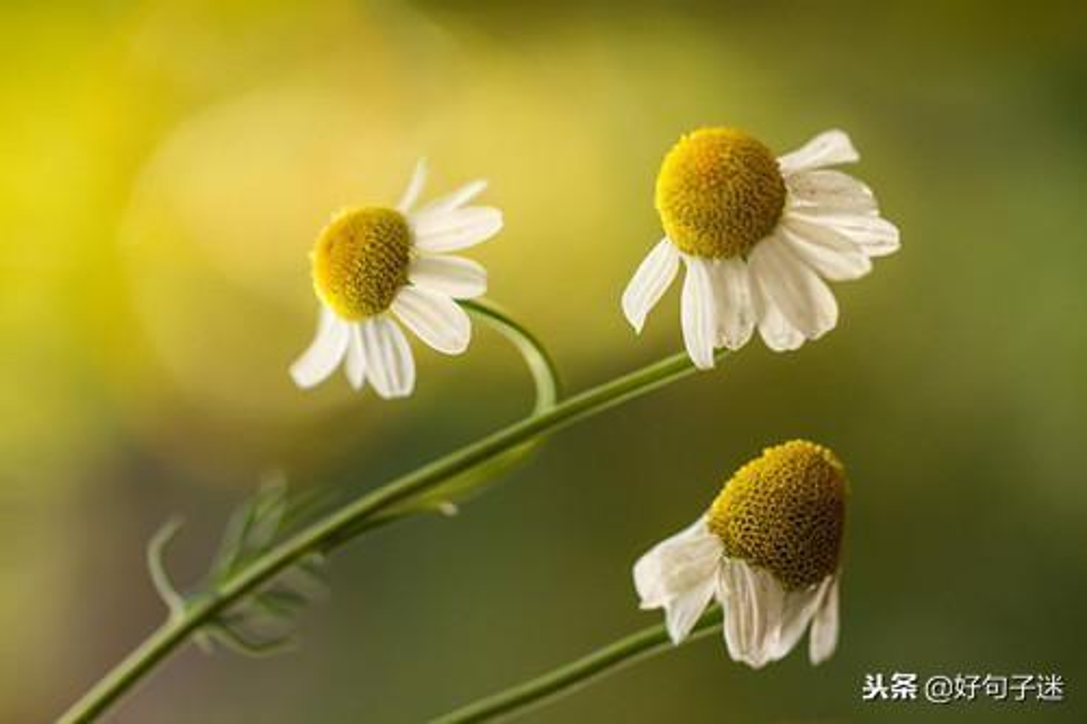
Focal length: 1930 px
### Camera distance of the domed yellow disc floret near (785, 514)?
about 12.0 cm

### Looking at the tendril-like leaf, how wide is it?
about 1.3 cm

### Report the depth value at the drooping daisy flower near (757, 240).
about 12.3 cm

